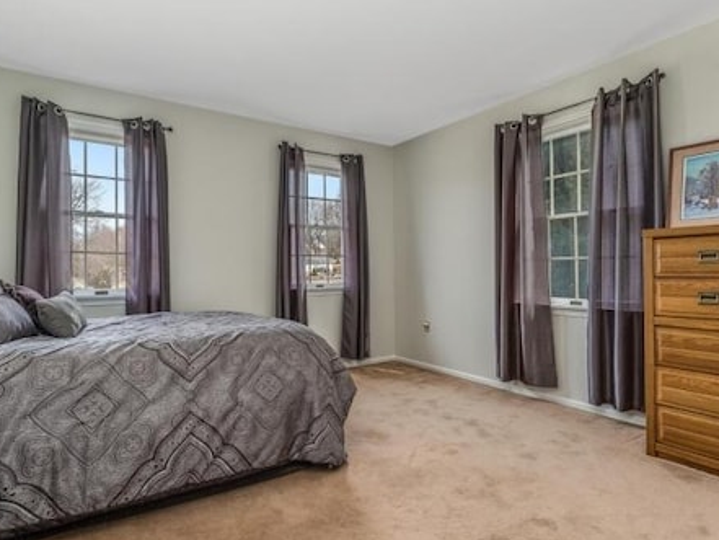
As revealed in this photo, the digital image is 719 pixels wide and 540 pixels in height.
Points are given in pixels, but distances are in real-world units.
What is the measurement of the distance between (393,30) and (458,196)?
1916mm

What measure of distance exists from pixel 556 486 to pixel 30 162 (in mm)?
3671

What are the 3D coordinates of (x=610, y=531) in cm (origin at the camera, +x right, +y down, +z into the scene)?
(96, 101, 182)

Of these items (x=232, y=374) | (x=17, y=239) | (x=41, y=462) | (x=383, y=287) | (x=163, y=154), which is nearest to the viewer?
(x=41, y=462)

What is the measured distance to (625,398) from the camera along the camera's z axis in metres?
2.98

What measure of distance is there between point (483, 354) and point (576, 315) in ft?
3.04

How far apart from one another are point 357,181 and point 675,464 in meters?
3.38

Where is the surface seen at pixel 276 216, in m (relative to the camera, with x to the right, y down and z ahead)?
(-0.78, -0.50, 4.20)

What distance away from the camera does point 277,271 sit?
13.6 feet

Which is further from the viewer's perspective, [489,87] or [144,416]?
[489,87]

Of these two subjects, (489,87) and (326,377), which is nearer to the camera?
(326,377)

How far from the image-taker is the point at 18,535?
5.59ft

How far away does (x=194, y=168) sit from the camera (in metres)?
3.77

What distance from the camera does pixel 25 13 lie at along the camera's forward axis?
2.40 metres

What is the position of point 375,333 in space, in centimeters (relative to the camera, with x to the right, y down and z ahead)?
(16, 69, 497)

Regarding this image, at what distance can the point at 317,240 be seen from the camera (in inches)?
181

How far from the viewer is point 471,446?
8.74ft

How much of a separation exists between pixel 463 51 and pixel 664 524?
272 cm

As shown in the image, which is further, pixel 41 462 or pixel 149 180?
pixel 149 180

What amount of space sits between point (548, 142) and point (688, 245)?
1528 millimetres

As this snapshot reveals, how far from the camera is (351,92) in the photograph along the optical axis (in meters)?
3.59

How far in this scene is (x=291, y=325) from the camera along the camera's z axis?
97.7 inches

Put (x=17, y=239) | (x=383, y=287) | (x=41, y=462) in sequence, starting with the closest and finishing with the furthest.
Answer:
(x=41, y=462) → (x=17, y=239) → (x=383, y=287)
